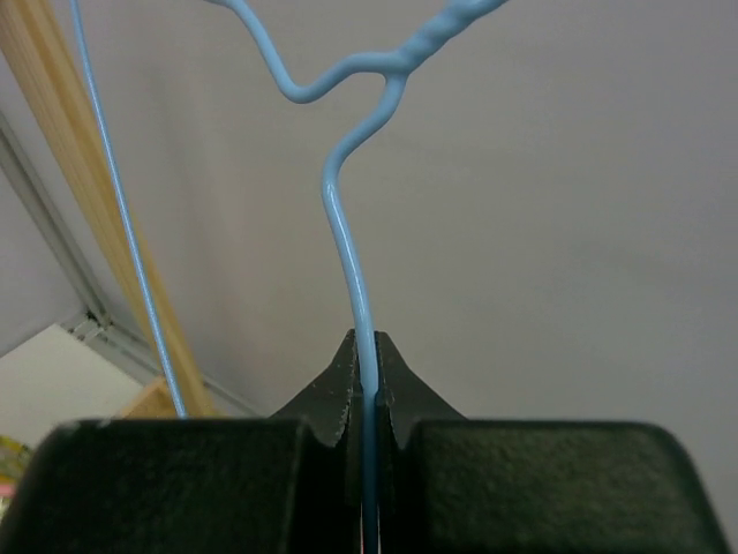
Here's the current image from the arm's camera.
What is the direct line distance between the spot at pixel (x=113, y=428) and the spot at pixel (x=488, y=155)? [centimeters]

27.2 cm

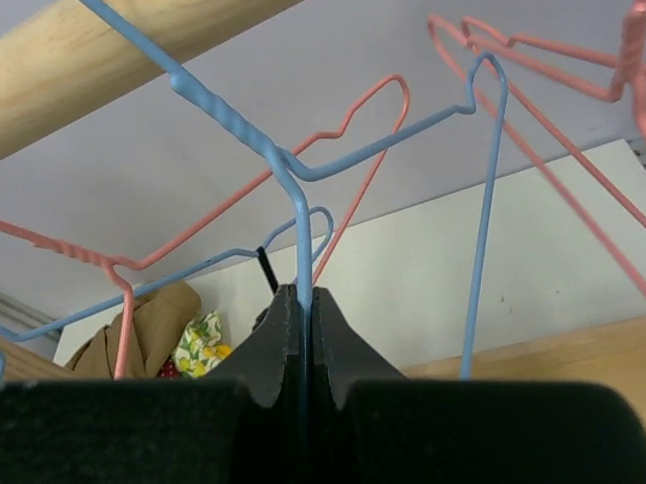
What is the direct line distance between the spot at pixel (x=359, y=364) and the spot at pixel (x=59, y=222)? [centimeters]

80.6 cm

